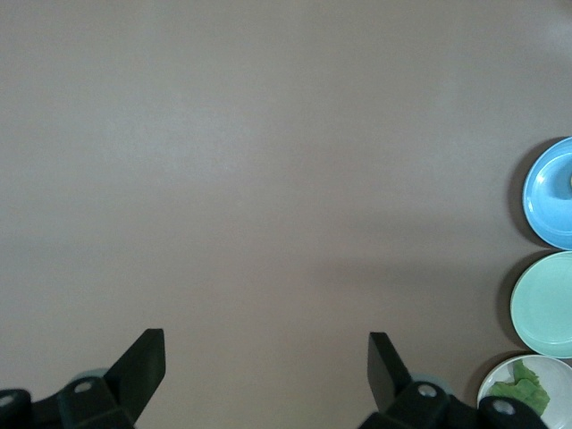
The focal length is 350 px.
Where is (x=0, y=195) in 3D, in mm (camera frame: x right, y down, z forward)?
(-517, -41, 616)

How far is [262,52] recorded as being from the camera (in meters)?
0.584

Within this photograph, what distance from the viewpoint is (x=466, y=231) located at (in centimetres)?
61.6

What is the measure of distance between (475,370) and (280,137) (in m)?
0.563

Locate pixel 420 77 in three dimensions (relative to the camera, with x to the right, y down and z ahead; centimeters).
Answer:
(22.4, -24.0, 58.6)

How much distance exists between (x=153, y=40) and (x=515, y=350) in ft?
2.803

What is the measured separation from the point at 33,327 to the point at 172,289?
0.278 meters

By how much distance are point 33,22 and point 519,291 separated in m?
0.962

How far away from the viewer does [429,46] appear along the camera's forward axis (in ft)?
1.903

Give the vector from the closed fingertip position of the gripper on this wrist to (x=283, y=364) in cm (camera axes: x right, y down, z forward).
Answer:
(0.1, 21.1, 48.3)

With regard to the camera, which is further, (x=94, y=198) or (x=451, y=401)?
(x=94, y=198)

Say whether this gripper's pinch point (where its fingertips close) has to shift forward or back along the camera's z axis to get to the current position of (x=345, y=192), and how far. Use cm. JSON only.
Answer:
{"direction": "forward", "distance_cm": 44.6}

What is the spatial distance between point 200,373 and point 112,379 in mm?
597

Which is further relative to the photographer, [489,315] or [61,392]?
[489,315]

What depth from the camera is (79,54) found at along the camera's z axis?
23.09 inches

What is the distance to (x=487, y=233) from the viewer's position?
61.6 centimetres

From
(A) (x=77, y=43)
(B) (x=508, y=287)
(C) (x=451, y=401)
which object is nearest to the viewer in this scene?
(C) (x=451, y=401)

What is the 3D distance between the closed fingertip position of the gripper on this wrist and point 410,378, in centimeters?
7.1

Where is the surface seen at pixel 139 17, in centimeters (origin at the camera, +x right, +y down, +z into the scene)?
(-25.1, -33.9, 57.8)

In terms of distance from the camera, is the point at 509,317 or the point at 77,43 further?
the point at 509,317

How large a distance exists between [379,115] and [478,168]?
198mm

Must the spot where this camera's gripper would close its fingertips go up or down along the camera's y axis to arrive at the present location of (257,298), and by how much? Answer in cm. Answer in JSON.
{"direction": "down", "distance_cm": 8.5}

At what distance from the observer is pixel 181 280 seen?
630 mm

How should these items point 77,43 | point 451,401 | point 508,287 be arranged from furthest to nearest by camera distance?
point 508,287 → point 77,43 → point 451,401

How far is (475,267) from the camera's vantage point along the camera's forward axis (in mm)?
623

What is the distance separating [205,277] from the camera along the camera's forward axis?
62.9cm

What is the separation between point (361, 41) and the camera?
0.580 m
